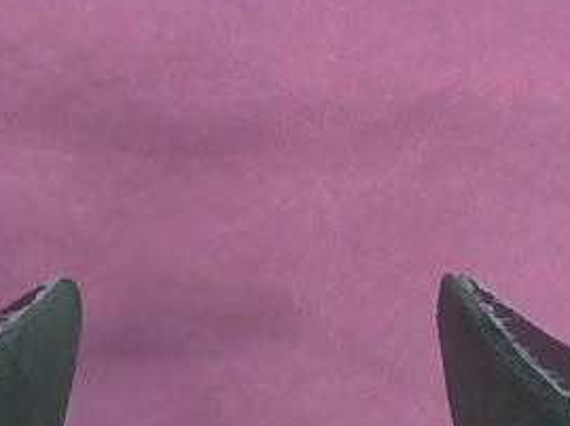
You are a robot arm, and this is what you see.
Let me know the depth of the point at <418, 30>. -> approx. 23.7cm
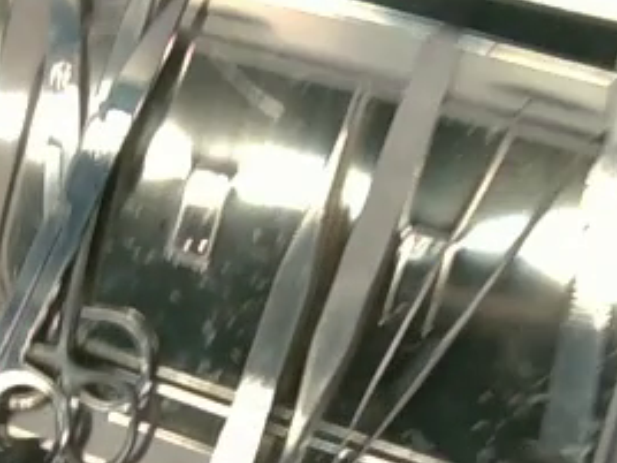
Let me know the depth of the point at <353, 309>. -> approx. 22.9cm
